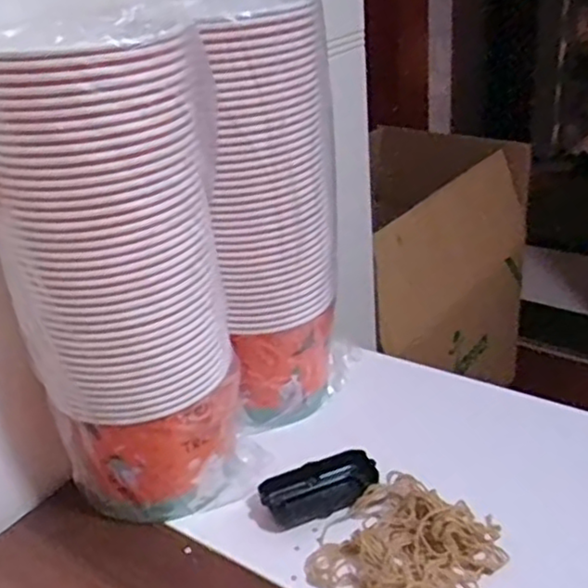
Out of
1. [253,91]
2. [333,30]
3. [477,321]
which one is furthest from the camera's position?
[477,321]

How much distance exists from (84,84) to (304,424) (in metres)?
0.447

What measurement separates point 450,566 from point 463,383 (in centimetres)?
27.5

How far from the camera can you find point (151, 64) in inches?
17.62

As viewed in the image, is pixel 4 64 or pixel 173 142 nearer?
pixel 4 64

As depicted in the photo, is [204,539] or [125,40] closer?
[125,40]

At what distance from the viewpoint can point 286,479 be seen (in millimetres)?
643

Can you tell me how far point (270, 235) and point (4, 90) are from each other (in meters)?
0.262

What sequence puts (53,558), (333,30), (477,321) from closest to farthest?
(53,558) < (333,30) < (477,321)

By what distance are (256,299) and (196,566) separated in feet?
0.799

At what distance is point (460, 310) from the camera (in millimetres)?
1532

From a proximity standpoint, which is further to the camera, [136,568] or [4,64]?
[136,568]

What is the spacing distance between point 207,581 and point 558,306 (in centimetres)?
213.4

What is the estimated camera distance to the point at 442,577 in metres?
0.552

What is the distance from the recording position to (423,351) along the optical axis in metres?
1.552

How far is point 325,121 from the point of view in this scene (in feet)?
2.097

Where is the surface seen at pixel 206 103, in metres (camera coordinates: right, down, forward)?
(-0.068, -0.148, 0.525)

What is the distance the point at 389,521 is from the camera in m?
0.603

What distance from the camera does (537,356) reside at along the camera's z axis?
214.3 centimetres

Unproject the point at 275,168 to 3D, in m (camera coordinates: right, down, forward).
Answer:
(-0.016, -0.110, 0.594)

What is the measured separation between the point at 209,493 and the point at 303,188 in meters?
0.300

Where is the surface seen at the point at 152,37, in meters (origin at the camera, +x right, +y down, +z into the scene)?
(-0.093, -0.169, 0.444)

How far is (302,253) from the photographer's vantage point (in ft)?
2.129
